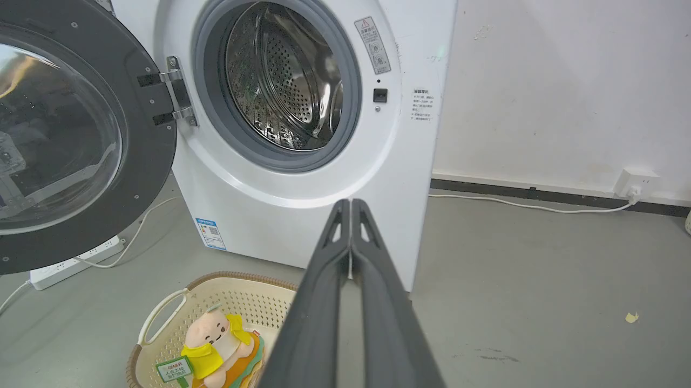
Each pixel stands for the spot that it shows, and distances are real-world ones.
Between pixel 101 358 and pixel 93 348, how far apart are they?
0.041 meters

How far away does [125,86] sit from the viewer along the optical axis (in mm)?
444

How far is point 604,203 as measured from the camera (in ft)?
2.896

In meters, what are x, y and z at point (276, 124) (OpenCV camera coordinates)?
(-0.219, -0.217, 0.864)

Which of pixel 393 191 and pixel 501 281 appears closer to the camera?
pixel 393 191

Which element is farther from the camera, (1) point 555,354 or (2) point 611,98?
(2) point 611,98

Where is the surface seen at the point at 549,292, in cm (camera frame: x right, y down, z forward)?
(51.6, 25.7, 64.3)

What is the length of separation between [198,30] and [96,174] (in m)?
0.302

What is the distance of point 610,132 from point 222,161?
1.128 m

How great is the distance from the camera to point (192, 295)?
0.519m

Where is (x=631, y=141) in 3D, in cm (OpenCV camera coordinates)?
(90.0, -15.3, 78.0)

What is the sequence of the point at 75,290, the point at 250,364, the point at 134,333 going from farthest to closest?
the point at 75,290, the point at 134,333, the point at 250,364

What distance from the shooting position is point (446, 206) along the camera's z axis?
3.184ft

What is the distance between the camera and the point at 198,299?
0.531 metres

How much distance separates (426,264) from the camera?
29.29 inches

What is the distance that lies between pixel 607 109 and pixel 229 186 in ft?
3.585

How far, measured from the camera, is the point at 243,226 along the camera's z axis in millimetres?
678

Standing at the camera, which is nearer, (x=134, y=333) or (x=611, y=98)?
(x=134, y=333)

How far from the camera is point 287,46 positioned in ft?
2.546

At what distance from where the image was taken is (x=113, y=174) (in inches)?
17.12

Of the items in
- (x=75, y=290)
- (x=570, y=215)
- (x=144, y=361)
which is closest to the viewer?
(x=144, y=361)

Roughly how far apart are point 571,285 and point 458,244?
28.9cm

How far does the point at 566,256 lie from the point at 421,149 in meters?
0.646
